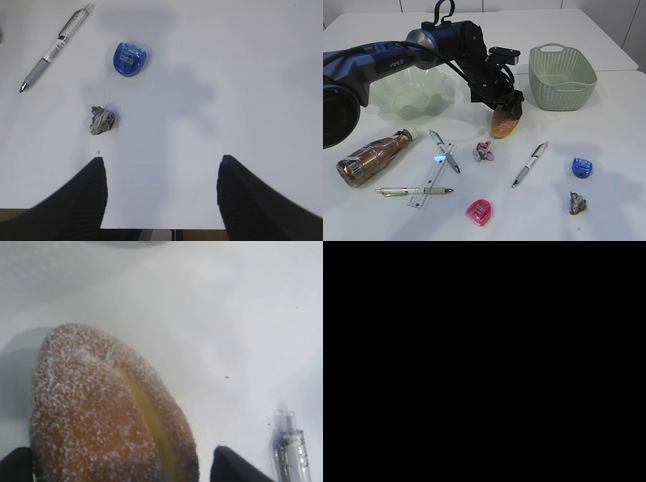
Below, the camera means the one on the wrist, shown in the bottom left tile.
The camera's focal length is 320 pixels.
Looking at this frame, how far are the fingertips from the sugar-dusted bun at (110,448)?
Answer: My estimate: 1.0 in.
